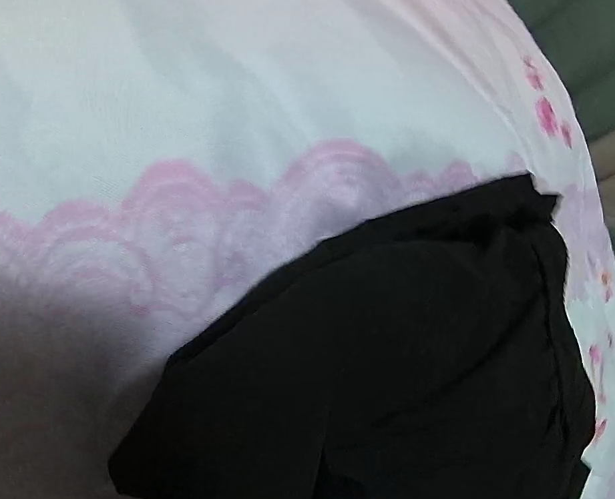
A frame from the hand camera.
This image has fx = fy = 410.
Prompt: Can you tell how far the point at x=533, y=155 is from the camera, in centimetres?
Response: Around 34.9 cm.

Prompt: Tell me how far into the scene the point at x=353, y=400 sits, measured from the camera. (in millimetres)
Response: Around 112 mm.

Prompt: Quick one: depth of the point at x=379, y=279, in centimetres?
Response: About 12.2 cm.

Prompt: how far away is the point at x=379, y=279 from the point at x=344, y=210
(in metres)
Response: Roughly 0.033 m.

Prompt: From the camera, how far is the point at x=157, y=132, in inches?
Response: The point at x=157, y=132 sits about 3.8 in away.

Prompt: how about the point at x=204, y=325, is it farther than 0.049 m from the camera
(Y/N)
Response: Y

